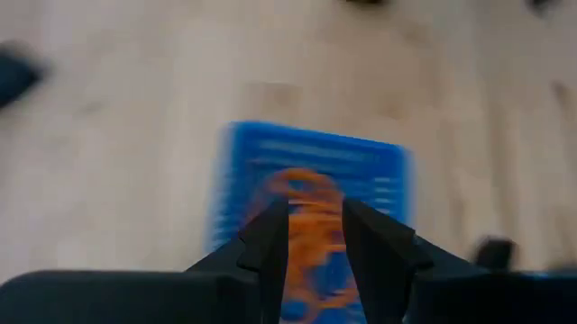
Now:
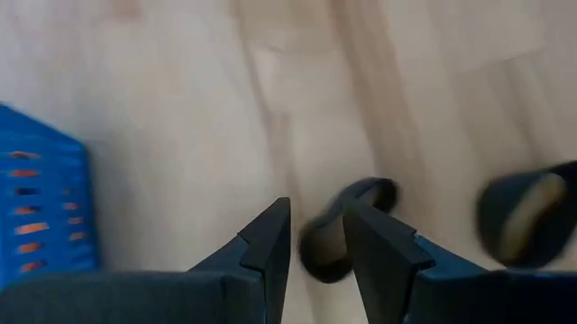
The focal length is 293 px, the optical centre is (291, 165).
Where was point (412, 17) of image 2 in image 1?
[526, 170]
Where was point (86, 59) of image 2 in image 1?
[360, 129]
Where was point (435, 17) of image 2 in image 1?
[535, 174]
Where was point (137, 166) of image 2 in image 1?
hidden
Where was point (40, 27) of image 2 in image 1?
[335, 99]
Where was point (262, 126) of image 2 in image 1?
[452, 203]
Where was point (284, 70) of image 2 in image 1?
[466, 176]
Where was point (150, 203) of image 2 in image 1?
hidden
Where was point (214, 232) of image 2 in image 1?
hidden
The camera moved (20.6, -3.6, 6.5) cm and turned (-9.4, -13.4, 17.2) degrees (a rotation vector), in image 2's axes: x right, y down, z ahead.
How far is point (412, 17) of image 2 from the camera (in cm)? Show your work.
Match in image 1: (526, 170)
Lens distortion: small
With the camera's turn undone = (526, 170) rotated by (9.4, 13.4, -17.2) degrees = (658, 12)
Disparity in x = 658 - 412 = 246 px
Pixels from centre = 658 - 291 = 367 px
Depth = (focal length · move right - pixels from centre · move ahead) / disparity = (293 · 20.6 - 367 · 6.5) / 246 = (6035.8 - 2385.5) / 246 = 3650.3 / 246 = 14.8 cm
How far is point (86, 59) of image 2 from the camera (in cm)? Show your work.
Match in image 1: (360, 129)
Lens distortion: small
With the camera's turn undone = (360, 129) rotated by (9.4, 13.4, -17.2) degrees = (418, 41)
Disparity in x = 418 - 86 = 332 px
Pixels from centre = 418 - 291 = 127 px
Depth = (focal length · move right - pixels from centre · move ahead) / disparity = (293 · 20.6 - 127 · 6.5) / 332 = (6035.8 - 825.5) / 332 = 5210.3 / 332 = 15.7 cm
